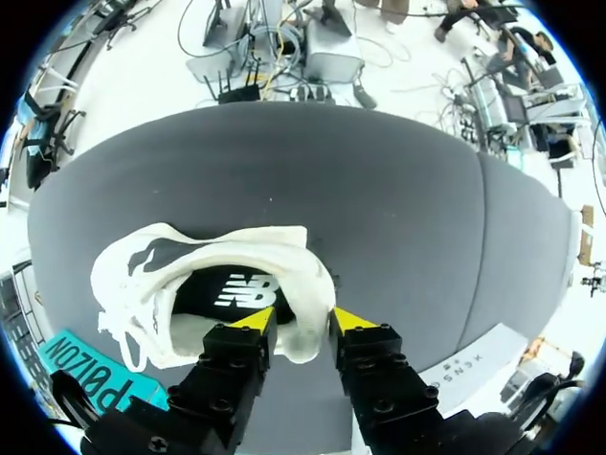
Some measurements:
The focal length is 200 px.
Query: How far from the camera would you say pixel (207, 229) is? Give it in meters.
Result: 0.194
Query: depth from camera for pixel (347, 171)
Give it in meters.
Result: 0.201
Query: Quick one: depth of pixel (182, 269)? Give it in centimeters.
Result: 10.2
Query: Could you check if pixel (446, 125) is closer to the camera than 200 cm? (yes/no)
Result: Yes.
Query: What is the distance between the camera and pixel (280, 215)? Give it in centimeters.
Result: 19.9
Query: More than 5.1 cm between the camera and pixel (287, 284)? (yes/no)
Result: Yes.
